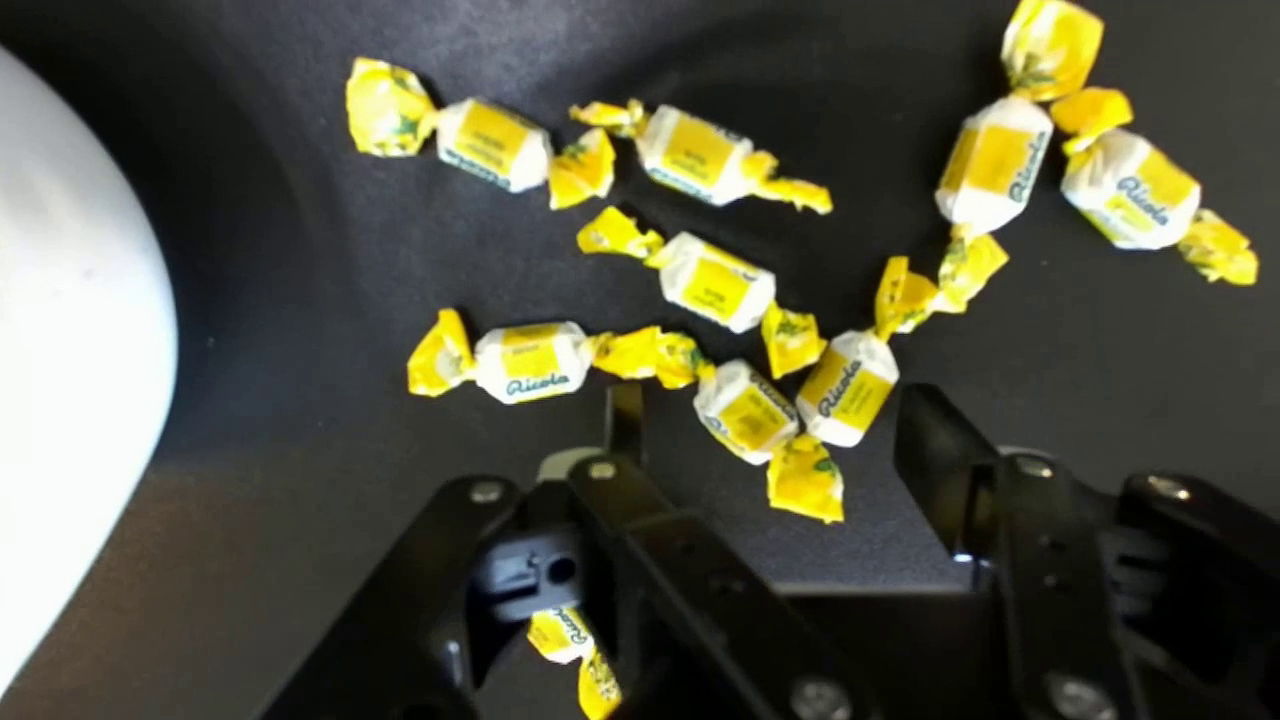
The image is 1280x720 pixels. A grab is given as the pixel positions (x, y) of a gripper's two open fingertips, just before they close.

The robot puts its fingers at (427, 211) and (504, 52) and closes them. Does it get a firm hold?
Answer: Yes

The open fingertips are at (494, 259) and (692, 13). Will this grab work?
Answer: Yes

